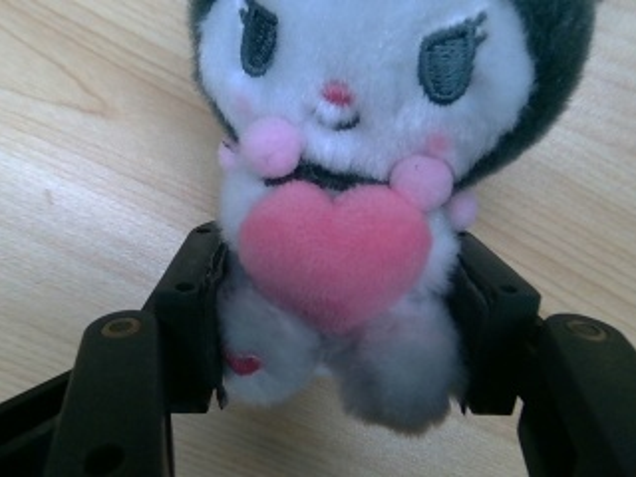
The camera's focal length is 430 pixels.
**Report the depth value at the small plush toy seen at (338,187). [centimeters]**
7.8

**What's the camera depth reading for the spot at pixel (285,311) (centimeters)?**
8.0

**What's the straight distance from the small plush toy seen at (338,187) over to the spot at pixel (10,289) (centimeters)?**
10.6

**What's the camera's distance to the spot at pixel (10,289) (centimeters)?**
12.0

